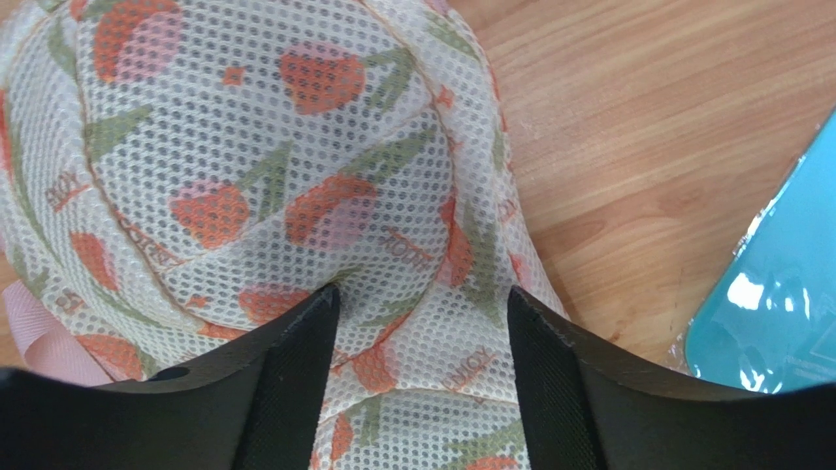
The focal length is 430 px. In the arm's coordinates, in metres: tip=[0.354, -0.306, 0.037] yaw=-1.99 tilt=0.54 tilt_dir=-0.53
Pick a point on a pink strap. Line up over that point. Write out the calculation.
Pink strap: pixel (38, 337)
Where the gripper would land: (421, 290)
Gap right in the image ~ -0.155 m
Gap up in the image ~ -0.030 m
Image right, in the arm's axes = (cos(yaw), sin(yaw)) = (cos(-1.99), sin(-1.99)) = (-0.407, -0.913)
Image up, in the arm's axes = (-sin(yaw), cos(yaw)) = (0.913, -0.407)
Move = gap right * image right + gap up * image up = -0.155 * (-0.407, -0.913) + (-0.030) * (0.913, -0.407) = (0.036, 0.154) m
Target = tip + move = (0.354, -0.306) + (0.036, 0.154) = (0.390, -0.152) m
Length of the move = sqrt(0.036**2 + 0.154**2) = 0.158 m
Lined up to begin with (within 0.02 m)? 0.158 >= 0.02, so no
